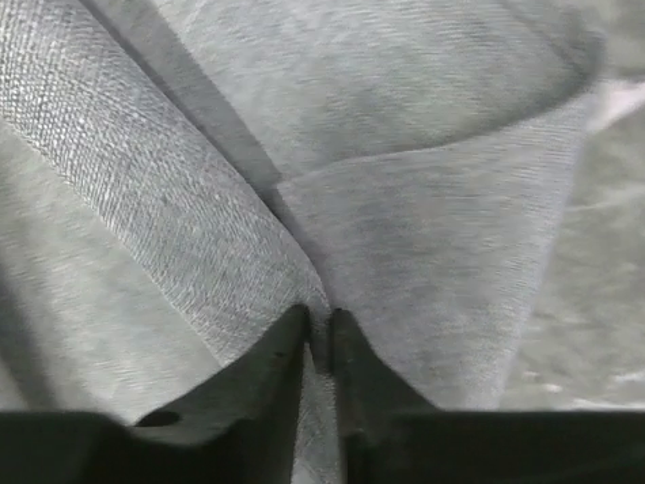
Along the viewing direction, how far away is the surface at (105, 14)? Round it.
around 0.12 m
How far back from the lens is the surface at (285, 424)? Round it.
around 0.11 m
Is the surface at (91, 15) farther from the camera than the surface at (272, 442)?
yes
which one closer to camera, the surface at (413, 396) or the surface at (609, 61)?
the surface at (413, 396)
